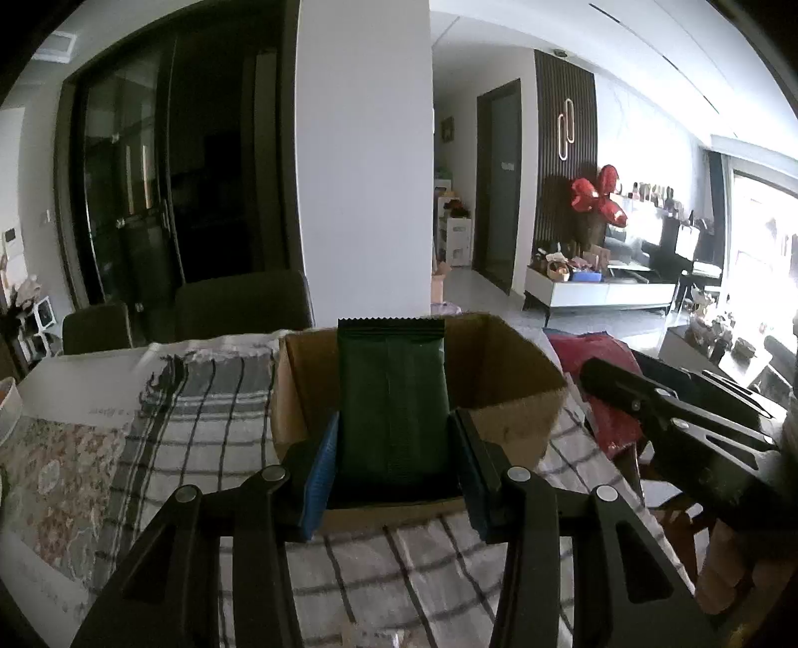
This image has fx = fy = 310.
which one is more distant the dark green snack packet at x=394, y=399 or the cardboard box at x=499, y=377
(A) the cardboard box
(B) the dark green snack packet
(A) the cardboard box
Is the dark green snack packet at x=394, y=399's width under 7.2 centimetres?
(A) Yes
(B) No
(A) Yes
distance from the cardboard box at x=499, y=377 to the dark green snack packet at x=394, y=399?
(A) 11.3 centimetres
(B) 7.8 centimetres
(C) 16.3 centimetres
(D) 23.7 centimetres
(D) 23.7 centimetres
